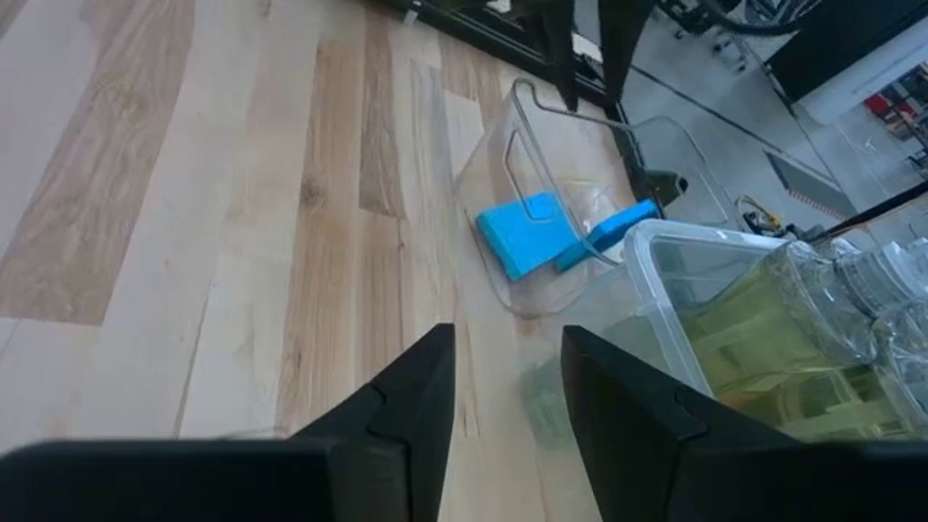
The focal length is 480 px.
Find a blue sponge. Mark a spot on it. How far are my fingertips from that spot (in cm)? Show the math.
Where the fingertips would meet: at (507, 344), depth ≈ 10.9 cm
Blue sponge: at (529, 237), depth ≈ 41.9 cm
Forward = object depth - fingertip depth = 41.9 - 10.9 = 31.0 cm
Right of the fingertips ≈ 5.0 cm
Down from the fingertips ≈ -4.1 cm
Distance = √(forward² + right² + down²) = √(31.0² + 5.0² + (-4.1)²) = 31.7 cm
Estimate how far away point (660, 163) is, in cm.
63.0
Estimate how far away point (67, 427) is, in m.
0.207
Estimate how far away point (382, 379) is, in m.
0.078
